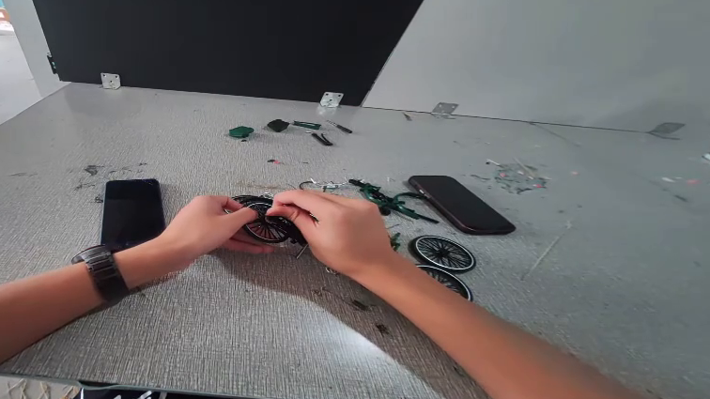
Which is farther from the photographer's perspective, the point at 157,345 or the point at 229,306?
the point at 229,306

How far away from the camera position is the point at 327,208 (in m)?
0.275

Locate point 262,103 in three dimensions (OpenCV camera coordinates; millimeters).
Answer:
(-210, -317, 728)

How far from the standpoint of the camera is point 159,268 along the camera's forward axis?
0.200m

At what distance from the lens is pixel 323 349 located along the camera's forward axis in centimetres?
25.9

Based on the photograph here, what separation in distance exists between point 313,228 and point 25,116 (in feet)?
2.131

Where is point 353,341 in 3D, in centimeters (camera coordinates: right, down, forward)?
(0.1, 16.6, 28.1)

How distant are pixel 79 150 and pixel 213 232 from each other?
14.20 inches

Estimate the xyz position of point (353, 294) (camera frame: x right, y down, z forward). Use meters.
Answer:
(0.000, 0.129, 0.327)

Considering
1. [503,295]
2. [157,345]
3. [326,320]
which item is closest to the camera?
[157,345]

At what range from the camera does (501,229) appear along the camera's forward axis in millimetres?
532

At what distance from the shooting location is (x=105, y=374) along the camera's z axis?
15.2cm

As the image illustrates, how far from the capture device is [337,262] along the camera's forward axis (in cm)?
28.7

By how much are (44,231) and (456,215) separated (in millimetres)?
548

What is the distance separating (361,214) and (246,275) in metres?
0.136

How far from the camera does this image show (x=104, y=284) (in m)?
0.166

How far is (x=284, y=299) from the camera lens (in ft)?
0.929

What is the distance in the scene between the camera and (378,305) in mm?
328

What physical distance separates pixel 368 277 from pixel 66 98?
31.28 inches

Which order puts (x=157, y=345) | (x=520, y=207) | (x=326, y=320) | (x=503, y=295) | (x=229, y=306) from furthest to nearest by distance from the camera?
(x=520, y=207) → (x=503, y=295) → (x=326, y=320) → (x=229, y=306) → (x=157, y=345)

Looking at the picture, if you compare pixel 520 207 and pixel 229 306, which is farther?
pixel 520 207

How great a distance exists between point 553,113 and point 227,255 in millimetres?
1046
